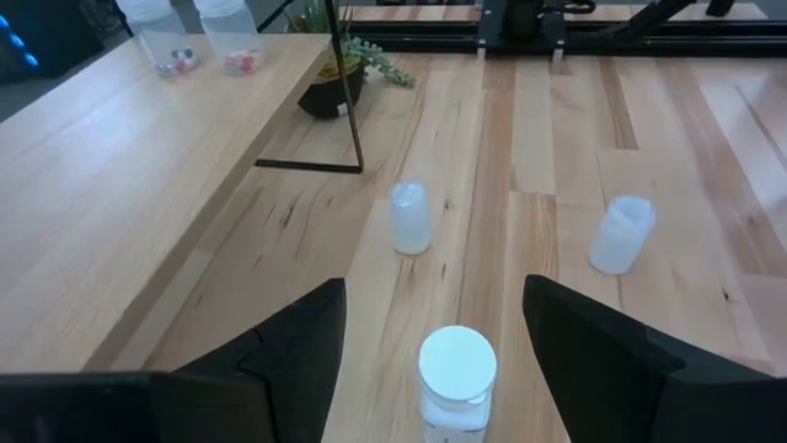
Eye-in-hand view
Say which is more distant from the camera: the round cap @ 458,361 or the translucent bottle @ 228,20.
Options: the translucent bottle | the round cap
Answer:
the translucent bottle
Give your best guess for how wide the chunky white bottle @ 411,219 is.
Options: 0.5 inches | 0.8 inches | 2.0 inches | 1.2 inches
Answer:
1.2 inches
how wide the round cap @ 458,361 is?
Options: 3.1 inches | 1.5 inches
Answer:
1.5 inches
